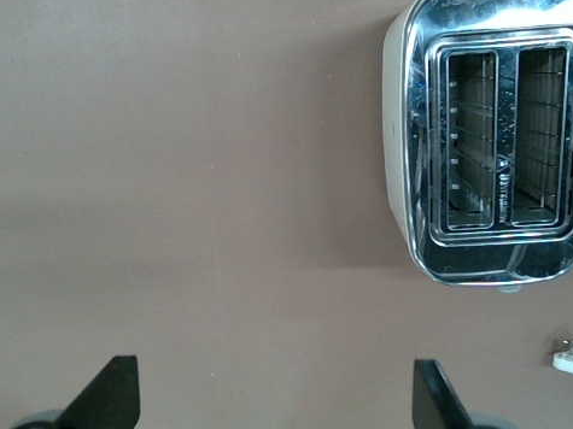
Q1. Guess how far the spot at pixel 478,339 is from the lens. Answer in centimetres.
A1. 60.3 centimetres

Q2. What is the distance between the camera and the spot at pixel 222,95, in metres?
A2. 0.542 metres

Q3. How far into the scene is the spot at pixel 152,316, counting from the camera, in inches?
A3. 25.0 inches

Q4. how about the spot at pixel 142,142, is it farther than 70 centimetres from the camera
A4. No

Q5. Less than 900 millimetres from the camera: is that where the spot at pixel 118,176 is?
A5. Yes

